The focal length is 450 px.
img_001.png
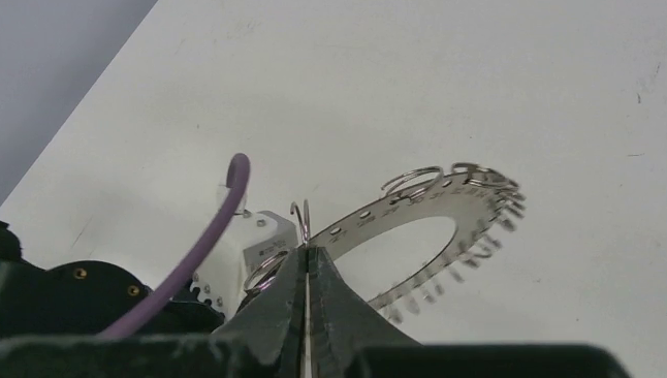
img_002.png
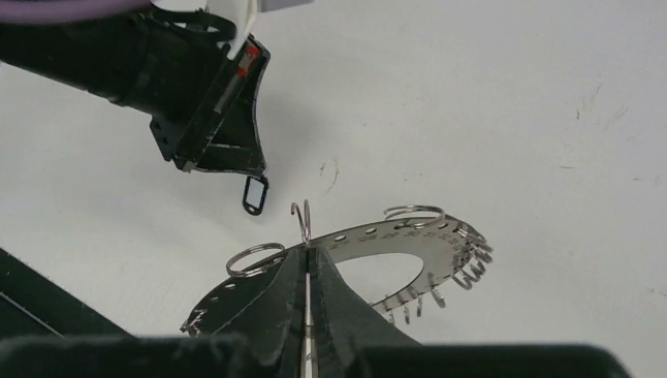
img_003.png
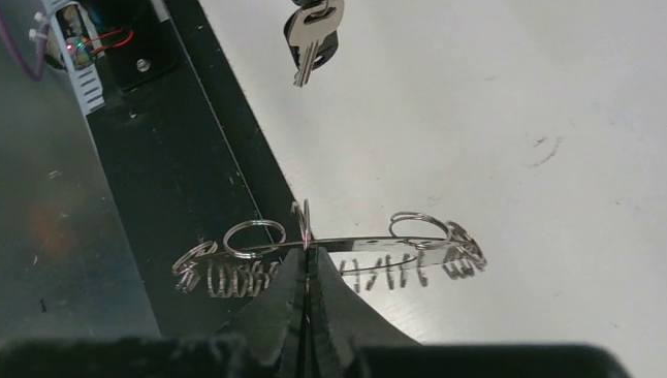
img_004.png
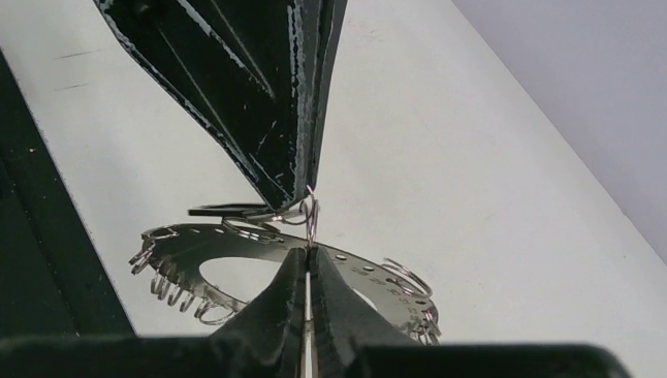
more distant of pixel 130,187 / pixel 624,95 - Pixel 624,95
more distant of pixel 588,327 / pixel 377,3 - Pixel 377,3
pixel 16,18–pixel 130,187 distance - 239 millimetres
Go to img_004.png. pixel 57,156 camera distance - 413 millimetres
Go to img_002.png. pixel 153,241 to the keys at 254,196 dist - 111 millimetres
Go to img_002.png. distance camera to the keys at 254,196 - 455 millimetres
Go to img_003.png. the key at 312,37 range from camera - 176 millimetres
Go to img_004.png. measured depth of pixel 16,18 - 469 millimetres
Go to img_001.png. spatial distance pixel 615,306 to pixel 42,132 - 888 millimetres
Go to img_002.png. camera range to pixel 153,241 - 439 millimetres
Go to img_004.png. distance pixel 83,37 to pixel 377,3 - 451 millimetres
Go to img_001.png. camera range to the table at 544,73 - 510 millimetres
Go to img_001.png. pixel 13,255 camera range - 218 millimetres
